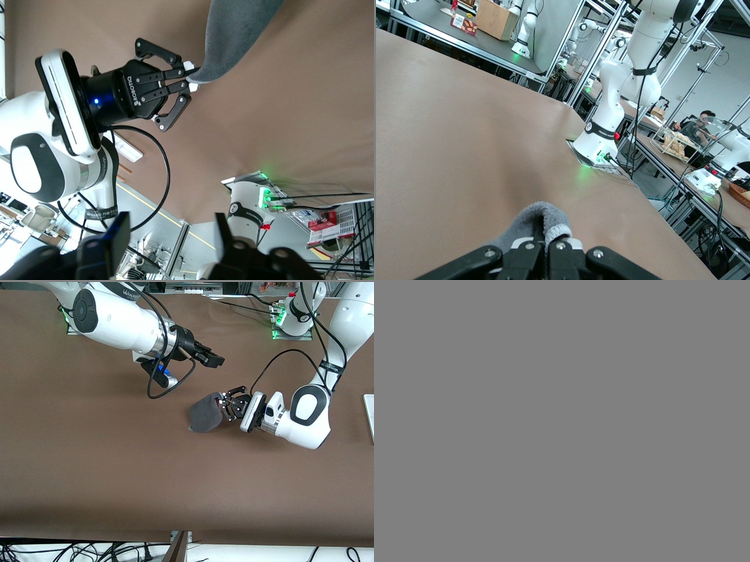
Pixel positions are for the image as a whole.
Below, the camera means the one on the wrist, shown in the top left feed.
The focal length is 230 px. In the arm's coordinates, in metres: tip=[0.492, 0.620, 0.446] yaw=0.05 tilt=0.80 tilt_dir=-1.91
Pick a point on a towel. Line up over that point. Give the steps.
Towel: pixel (234, 35)
Where the gripper would land: (246, 53)
Error right in the image ~ -0.021 m
Error up in the image ~ 0.027 m
Image right, in the arm's axes = (cos(yaw), sin(yaw)) = (cos(0.05), sin(0.05)) = (0.999, 0.050)
Image up, in the arm's axes = (-sin(yaw), cos(yaw)) = (-0.050, 0.999)
Move = error right * image right + error up * image up = -0.021 * (0.999, 0.050) + 0.027 * (-0.050, 0.999) = (-0.022, 0.026) m
New position = tip + move = (0.492, 0.620) + (-0.022, 0.026) = (0.470, 0.646) m
Length of the move = sqrt((-0.022)**2 + 0.026**2) = 0.034 m
Lined up to begin with (within 0.02 m)? 0.034 >= 0.02, so no
